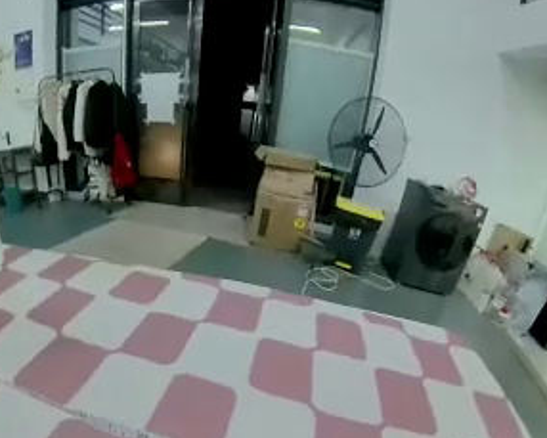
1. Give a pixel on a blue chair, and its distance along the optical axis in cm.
No blue chair visible
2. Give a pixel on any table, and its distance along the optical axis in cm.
(x=90, y=337), 25 cm
